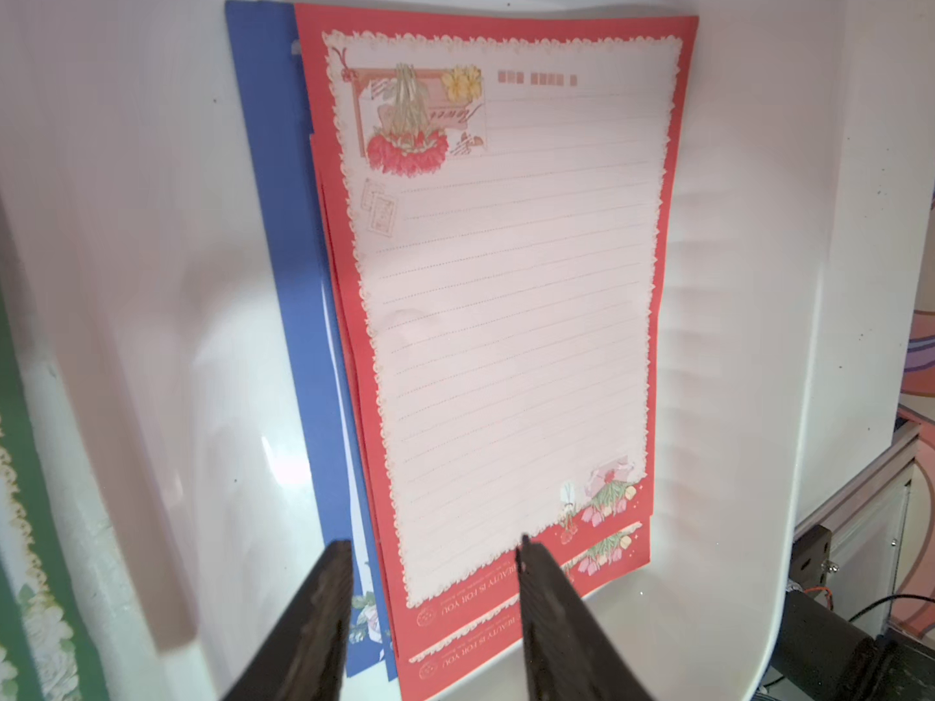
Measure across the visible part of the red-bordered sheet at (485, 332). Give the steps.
Physical span ≈ 28.6 cm
Endpoints: (475, 667), (496, 18)
Span in pixels = √((496 - 475)² + (667 - 18)²) = 649 px
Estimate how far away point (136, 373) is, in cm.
13.7
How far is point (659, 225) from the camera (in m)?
0.225
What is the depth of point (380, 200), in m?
0.160
